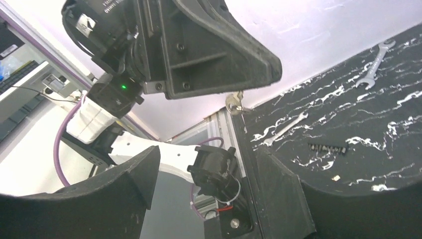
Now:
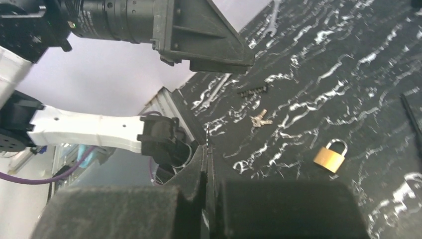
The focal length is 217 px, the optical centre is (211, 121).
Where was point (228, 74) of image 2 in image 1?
[301, 117]
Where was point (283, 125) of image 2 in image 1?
hidden
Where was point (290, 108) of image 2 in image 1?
[373, 187]
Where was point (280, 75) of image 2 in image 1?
[367, 140]
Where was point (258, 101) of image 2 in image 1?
[330, 162]
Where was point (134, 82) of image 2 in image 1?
hidden
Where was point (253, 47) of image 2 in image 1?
[339, 94]
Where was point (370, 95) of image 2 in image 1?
out of view
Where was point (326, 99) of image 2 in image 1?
out of view
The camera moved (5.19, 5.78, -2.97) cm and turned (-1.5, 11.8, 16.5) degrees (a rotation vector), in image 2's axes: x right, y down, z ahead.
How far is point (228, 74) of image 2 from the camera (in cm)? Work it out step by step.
In image 1: (301, 117)
Lens distortion: small
With the camera's turn undone = (301, 117) rotated by (1.5, -11.8, -16.5) degrees = (248, 94)
Disparity in x = 248 - 228 = 20 px
Pixels from centre = 248 - 211 = 37 px
Depth = (focal length * move right - pixels from centre * move ahead) / disparity = (217 * 5.19 - 37 * (-2.97)) / 20 = (1126.23 - (-109.89)) / 20 = 1236.12 / 20 = 61.8 cm
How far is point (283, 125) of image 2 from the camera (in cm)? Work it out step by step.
In image 1: hidden, so can't triangulate
Depth by eye: about 43.8 cm
